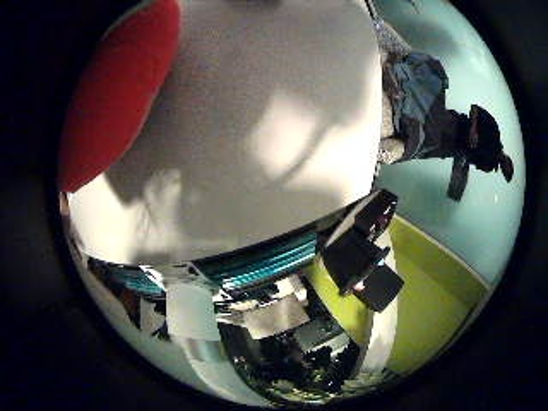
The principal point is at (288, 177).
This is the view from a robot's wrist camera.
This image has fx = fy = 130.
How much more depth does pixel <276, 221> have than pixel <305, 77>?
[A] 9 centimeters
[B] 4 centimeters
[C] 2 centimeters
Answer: [B]
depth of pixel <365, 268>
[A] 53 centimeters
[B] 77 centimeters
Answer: [A]
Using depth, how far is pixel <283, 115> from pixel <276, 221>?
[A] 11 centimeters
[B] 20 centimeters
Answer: [A]
